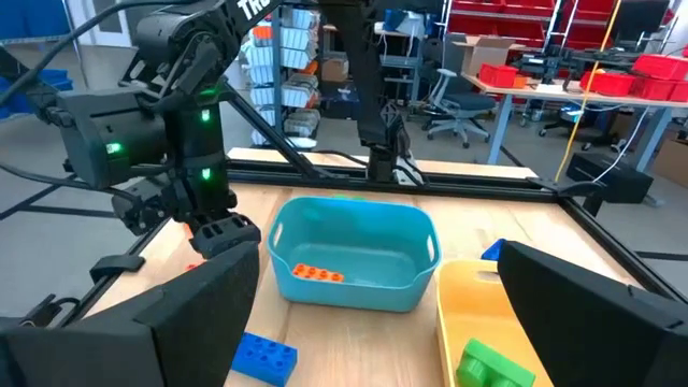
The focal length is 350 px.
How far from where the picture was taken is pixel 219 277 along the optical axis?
0.260 ft

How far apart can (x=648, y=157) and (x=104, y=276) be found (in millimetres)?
3585

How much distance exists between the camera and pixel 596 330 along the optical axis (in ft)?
0.23

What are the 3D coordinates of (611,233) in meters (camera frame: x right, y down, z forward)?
(0.445, 0.066, 0.575)

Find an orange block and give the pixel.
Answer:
(317, 273)

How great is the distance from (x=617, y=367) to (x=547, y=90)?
2635mm

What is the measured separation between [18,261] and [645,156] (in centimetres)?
413.2

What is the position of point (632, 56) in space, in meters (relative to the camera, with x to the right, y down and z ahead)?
(2.071, -0.996, 2.472)

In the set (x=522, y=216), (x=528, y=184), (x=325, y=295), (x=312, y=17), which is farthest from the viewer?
(x=312, y=17)

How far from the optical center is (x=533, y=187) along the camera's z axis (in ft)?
2.35

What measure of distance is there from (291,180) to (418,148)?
278.1 centimetres

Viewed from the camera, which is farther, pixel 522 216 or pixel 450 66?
pixel 450 66

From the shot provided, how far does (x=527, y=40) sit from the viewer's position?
369.3cm

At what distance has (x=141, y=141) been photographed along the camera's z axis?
28.1cm

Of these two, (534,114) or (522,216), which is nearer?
(522,216)

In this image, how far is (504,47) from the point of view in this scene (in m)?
2.58

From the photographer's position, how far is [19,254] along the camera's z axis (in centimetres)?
165.6

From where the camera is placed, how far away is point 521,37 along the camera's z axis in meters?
3.85
